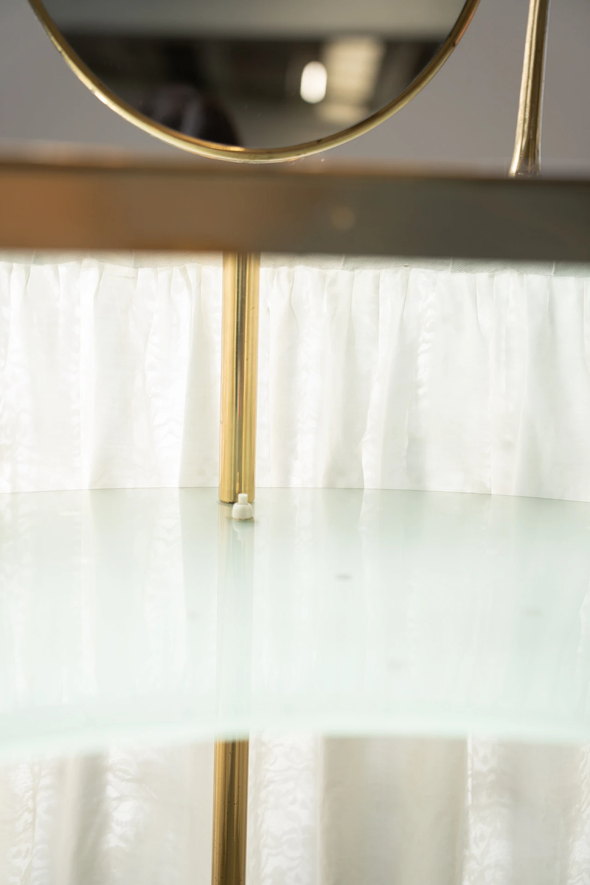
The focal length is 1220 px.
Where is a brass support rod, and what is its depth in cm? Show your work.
Position in the image: (239, 375)
Edge pixels: (233, 501), (240, 255)
Apparent size = sqrt((240 - 233)**2 + (501 - 255)**2) = 246 px
Actual size ~ 18.0 cm
Depth = focal length * actual size / apparent size = 1220 * 18.0 / 246 = 89.3 cm
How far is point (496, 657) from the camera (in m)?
0.723
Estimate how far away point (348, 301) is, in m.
1.116
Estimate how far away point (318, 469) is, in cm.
112.1
